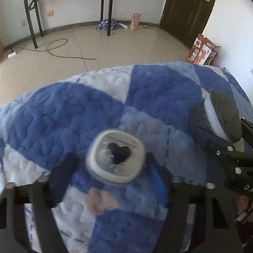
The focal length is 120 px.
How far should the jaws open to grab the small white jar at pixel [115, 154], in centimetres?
4.4 centimetres

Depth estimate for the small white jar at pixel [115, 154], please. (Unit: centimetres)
8.6 centimetres

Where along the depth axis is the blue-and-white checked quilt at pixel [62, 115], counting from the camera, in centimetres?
12.5 centimetres

